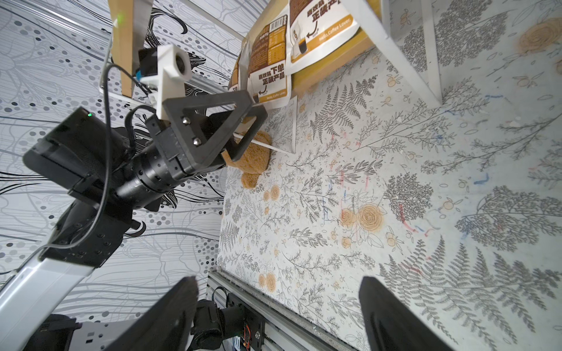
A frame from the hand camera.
Prompt: Identify the one closer to the camera: the point at <197, 249> or the point at <169, 293>. Format: JSON
Response: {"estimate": "point at <169, 293>"}

Prompt: The point at <420, 290> and the point at <508, 114>: which one is nearer to the camera? Format: JSON
Response: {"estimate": "point at <508, 114>"}

Prompt: Could you estimate how far the point at <172, 73> is from the camera, in inches? No need to be exact. Format: JSON
Response: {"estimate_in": 9}

Prompt: how far away is the point at <180, 94> from the camera in this shot
In inches, please. No need to be exact. Format: JSON
Response: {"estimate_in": 9}

